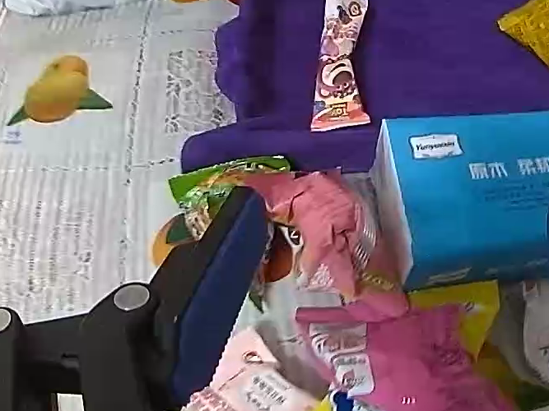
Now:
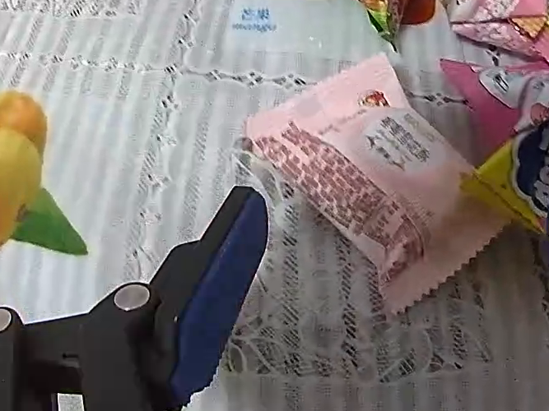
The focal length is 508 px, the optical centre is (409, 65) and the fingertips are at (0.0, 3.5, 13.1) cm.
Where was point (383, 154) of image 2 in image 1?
[256, 403]
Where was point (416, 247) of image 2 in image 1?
out of view
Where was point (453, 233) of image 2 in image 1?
out of view
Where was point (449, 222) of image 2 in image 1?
out of view
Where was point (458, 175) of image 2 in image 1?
[305, 408]
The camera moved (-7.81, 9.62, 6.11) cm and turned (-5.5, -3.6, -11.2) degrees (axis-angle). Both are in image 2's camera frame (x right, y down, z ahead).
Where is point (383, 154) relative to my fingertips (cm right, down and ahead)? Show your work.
Same point in image 1: (256, 403)
Lens distortion: too large to triangulate
Depth by eye ≈ 14.7 cm
Right of the camera = (x - centre x) × depth / focal length = (383 - 409) × 14.7 / 508 = -0.8 cm
Down from the camera = (y - centre y) × depth / focal length = (154 - 65) × 14.7 / 508 = 2.6 cm
From the fingertips = (right, down, depth) - fingertips = (-0.8, 2.6, 14.7) - (0.0, 3.5, 13.1) = (-0.8, -0.9, 1.6) cm
Between the fingers? no
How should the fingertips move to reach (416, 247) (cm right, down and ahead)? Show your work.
Same point in image 1: out of view, so can't triangulate
Depth by eye ≈ 13.3 cm
Right of the camera ≈ 0.2 cm
Down from the camera ≈ 5.0 cm
From the fingertips = (right, down, depth) - fingertips = (0.2, 5.0, 13.3) - (0.0, 3.5, 13.1) = (0.2, 1.5, 0.2) cm
Between the fingers? maybe
